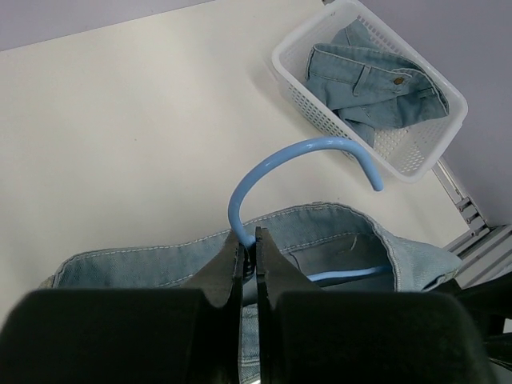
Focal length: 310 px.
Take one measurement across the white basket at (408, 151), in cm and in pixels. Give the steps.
Physical span ≈ 35.3 cm
Opposite edges: (297, 28), (440, 155)
Span in pixels = sqrt((440 - 297)^2 + (155 - 28)^2) = 191 px
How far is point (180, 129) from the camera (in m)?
0.585
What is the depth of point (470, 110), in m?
0.655
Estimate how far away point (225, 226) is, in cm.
55.0
